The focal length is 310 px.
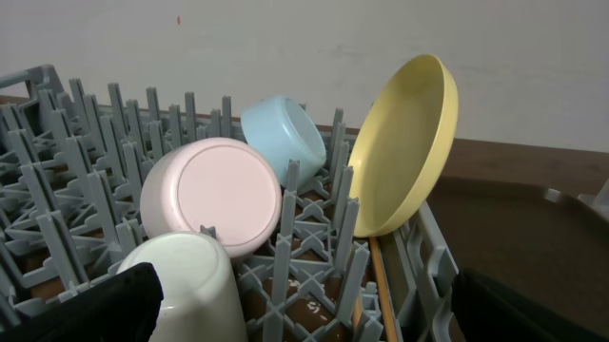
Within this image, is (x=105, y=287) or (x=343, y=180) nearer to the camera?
(x=105, y=287)

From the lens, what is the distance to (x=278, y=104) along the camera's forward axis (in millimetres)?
345

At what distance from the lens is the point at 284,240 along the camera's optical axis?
0.207m

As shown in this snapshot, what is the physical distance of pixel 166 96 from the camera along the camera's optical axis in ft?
1.924

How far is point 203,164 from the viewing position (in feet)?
0.840

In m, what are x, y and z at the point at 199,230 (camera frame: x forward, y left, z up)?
(0.228, 0.080, -0.044)

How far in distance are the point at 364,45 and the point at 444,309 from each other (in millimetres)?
471

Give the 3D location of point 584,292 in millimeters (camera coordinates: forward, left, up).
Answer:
(318, -288, -126)

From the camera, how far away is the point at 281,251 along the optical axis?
0.210 metres

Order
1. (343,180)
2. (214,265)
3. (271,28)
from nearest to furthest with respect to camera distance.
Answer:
(214,265) < (343,180) < (271,28)

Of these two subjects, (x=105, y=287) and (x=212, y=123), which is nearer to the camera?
(x=105, y=287)

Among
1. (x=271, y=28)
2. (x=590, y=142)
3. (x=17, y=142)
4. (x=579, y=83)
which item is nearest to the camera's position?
(x=17, y=142)

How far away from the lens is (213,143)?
269 mm

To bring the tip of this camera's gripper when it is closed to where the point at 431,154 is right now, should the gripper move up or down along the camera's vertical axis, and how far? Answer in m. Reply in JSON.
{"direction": "up", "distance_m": 0.046}

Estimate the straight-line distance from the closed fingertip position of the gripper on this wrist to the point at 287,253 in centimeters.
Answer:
11.7

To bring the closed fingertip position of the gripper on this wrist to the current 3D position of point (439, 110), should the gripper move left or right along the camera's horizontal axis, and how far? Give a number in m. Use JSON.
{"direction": "right", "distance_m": 0.104}

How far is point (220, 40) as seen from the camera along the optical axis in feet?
1.765

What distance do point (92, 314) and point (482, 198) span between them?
49.0 cm

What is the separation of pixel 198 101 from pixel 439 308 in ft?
1.773

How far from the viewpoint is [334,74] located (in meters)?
0.572

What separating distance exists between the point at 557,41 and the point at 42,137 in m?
0.841

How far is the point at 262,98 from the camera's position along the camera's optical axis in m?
0.593

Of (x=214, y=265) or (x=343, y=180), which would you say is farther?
(x=343, y=180)

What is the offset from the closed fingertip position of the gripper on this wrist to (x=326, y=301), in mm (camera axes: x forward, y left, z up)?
(166, -18, -77)

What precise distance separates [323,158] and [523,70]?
474 millimetres

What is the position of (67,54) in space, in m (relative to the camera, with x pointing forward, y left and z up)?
(0.544, 0.427, 0.208)

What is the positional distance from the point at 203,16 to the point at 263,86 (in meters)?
0.152
